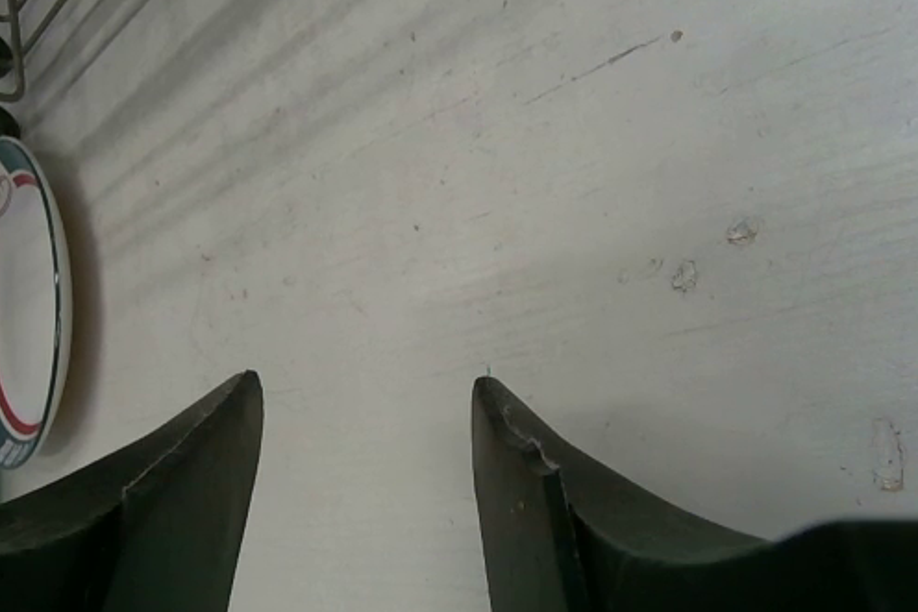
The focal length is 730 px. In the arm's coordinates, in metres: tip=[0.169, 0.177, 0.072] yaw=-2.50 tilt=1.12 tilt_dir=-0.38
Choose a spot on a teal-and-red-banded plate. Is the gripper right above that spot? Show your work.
Teal-and-red-banded plate: pixel (12, 269)
Where the gripper would land: (541, 378)
Offset right in the image ≈ -0.405 m
Offset up in the image ≈ 0.041 m
Image right, in the arm's axes = (cos(yaw), sin(yaw)) = (cos(-2.50), sin(-2.50)) = (-0.801, -0.598)
Image up, in the arm's axes = (-sin(yaw), cos(yaw)) = (0.598, -0.801)
Move = offset right × image right + offset up × image up = -0.405 × (-0.801, -0.598) + 0.041 × (0.598, -0.801) = (0.349, 0.209) m
Target = tip + move = (0.169, 0.177) + (0.349, 0.209) = (0.518, 0.386) m
Distance to move = √(0.349² + 0.209²) = 0.407 m
Lined up (within 0.02 m)? 0.407 ≥ 0.02, so no
